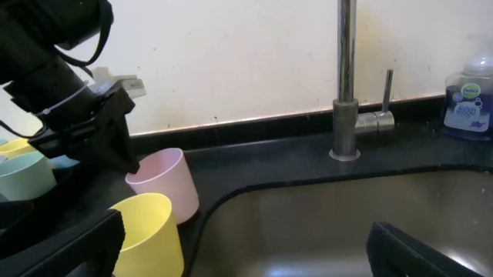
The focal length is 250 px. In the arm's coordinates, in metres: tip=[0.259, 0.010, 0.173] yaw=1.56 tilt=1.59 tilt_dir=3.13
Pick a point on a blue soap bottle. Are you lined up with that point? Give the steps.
Blue soap bottle: at (466, 101)
Where the gripper would land if lowered straight down: below the image
Offset right in the image ≈ 0.314 m
Offset up in the image ≈ 0.301 m
Image right, in the arm's axes = (cos(yaw), sin(yaw)) = (cos(1.56), sin(1.56)) = (0.011, 1.000)
Image up, in the arm's axes = (-sin(yaw), cos(yaw)) = (-1.000, 0.011)
Move = offset right × image right + offset up × image up = 0.314 × (0.011, 1.000) + 0.301 × (-1.000, 0.011) = (-0.298, 0.317) m
New position = tip + move = (0.259, 0.010) + (-0.298, 0.317) = (-0.039, 0.327) m
Length of the move = √((-0.298)² + 0.317²) = 0.435 m
Lined up (within 0.02 m)? 0.435 ≥ 0.02, so no
